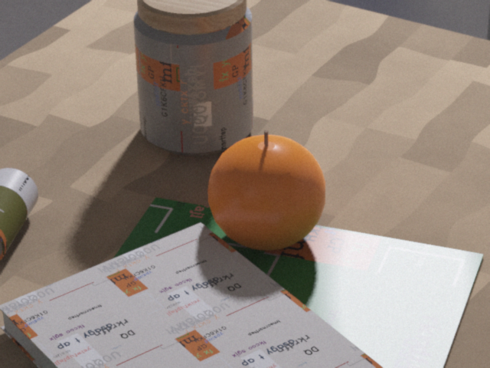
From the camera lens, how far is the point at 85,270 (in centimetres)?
91.1

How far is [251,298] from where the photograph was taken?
0.89m

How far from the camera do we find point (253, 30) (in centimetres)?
120.6

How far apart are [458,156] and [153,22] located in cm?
22.4

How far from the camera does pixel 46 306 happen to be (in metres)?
0.88

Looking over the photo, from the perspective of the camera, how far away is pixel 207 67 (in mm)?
1009

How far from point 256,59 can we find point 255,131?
0.346ft

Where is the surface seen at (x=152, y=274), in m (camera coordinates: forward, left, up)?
(0.906, 0.054, -0.053)

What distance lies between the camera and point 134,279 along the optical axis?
90.2 cm

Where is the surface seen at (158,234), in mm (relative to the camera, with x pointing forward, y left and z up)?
(968, 54, -32)

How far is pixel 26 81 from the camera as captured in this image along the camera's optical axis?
3.748 feet

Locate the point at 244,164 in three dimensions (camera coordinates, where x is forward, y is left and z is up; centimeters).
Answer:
(91.9, 0.0, 1.2)

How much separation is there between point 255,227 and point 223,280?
40mm

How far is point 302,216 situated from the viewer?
3.020ft

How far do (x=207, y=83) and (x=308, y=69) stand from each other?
0.15 meters

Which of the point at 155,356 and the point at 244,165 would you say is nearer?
the point at 155,356

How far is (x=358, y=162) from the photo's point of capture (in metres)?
1.04

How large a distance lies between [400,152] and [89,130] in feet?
0.71

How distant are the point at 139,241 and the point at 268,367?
16.4 cm

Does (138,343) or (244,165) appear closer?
(138,343)

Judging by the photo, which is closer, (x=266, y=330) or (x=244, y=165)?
(x=266, y=330)
